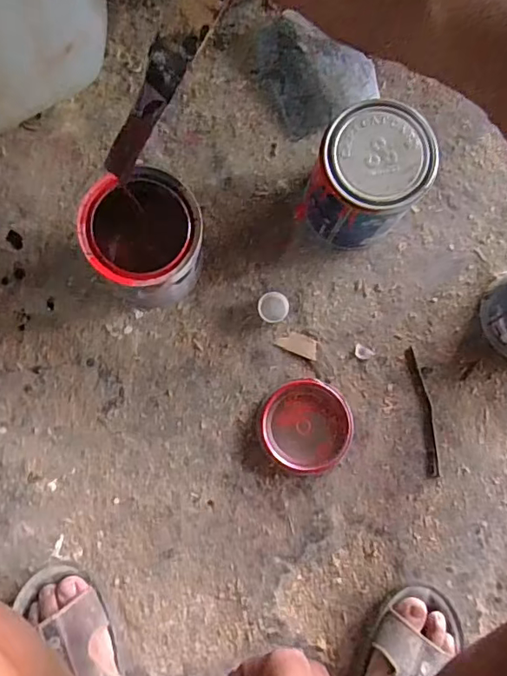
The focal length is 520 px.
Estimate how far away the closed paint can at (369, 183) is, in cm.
53.5
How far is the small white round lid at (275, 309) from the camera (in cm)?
58.6
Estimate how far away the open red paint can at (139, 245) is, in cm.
52.0
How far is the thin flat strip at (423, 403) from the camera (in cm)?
57.7
